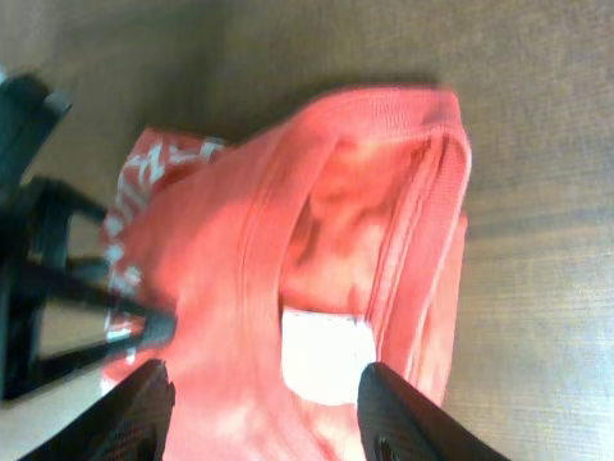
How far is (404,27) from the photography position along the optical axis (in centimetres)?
19.5

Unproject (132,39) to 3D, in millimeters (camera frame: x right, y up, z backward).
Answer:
(-114, 125, -259)

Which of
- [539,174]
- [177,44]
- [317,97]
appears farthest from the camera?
[177,44]

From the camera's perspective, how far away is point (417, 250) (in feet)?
0.617

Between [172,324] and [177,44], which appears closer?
[172,324]

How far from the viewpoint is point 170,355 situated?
0.691 feet

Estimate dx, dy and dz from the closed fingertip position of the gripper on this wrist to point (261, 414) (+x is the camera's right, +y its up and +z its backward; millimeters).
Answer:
(-13, -60, -118)

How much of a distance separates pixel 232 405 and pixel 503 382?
0.432ft

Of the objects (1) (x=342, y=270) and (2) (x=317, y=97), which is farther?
(2) (x=317, y=97)

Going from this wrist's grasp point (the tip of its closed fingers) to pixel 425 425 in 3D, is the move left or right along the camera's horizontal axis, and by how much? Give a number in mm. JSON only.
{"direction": "right", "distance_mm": 28}

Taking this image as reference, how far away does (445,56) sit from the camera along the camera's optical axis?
0.190m

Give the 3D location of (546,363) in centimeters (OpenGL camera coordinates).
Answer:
(10.3, -5.7, -19.1)

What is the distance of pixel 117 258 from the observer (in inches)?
8.54

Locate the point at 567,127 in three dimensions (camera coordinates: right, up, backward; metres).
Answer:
(0.104, 0.041, -0.177)

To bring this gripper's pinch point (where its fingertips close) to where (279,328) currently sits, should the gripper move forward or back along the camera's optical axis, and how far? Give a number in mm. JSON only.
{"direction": "forward", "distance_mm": 107}

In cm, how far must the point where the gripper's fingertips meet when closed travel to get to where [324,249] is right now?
10.6

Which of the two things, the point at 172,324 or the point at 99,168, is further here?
the point at 99,168

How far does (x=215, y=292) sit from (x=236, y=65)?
0.417 ft

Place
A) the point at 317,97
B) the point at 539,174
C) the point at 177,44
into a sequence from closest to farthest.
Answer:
the point at 539,174, the point at 317,97, the point at 177,44

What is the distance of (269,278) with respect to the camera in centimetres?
20.1

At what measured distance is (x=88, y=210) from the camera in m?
0.240

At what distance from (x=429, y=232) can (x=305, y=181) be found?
5.9 centimetres

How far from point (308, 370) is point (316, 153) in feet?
0.340

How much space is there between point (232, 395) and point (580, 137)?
19.6 centimetres

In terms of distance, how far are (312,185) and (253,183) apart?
2.9cm

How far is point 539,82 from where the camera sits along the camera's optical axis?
7.03 inches

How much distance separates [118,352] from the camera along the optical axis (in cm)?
18.4
